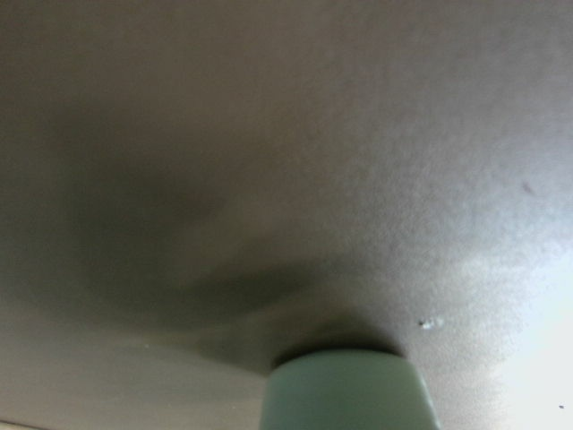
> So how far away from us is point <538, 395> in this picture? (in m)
0.19 metres
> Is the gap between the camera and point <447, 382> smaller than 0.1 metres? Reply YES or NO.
NO
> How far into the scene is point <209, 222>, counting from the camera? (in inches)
3 inches
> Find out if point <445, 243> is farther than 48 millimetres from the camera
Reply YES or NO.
YES
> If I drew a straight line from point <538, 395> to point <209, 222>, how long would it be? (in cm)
19 centimetres
